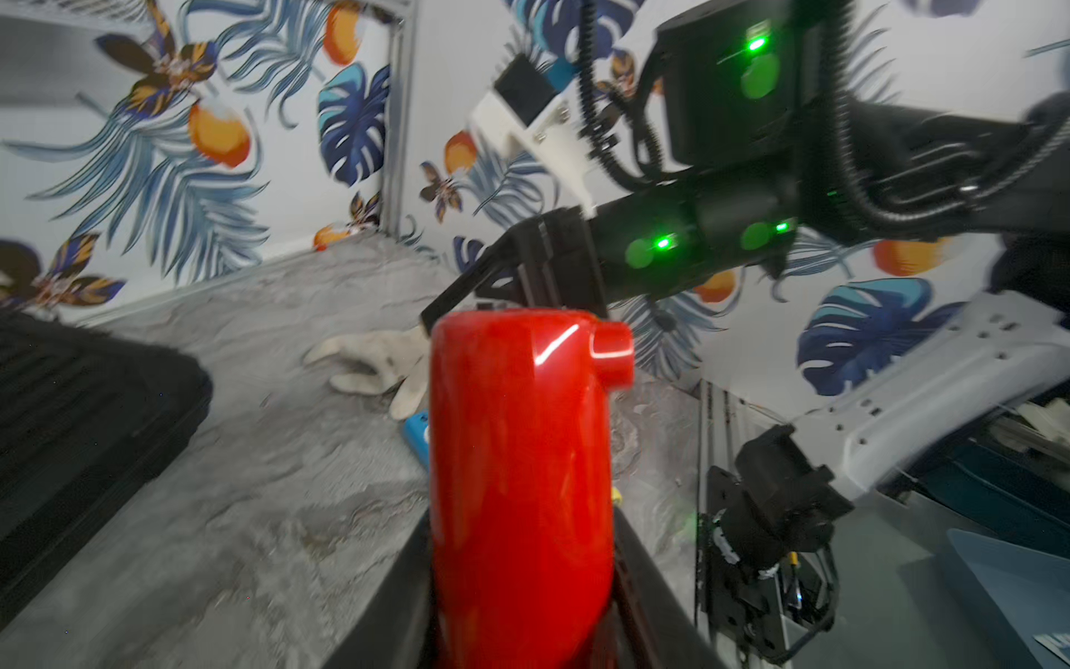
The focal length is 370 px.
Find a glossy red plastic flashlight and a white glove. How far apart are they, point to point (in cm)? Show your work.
Glossy red plastic flashlight: at (525, 368), depth ≈ 6.2 cm
White glove: at (392, 352), depth ≈ 48.8 cm
Offset in the image plane ≈ 18.0 cm
Depth offset = 48.8 - 6.2 = 42.6 cm
Straight-line distance = √(offset in the image plane² + depth offset²) = √(18.0² + 42.6²) = 46.2 cm
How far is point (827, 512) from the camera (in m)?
0.335
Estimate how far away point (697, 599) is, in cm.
37.1
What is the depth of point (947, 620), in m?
0.418
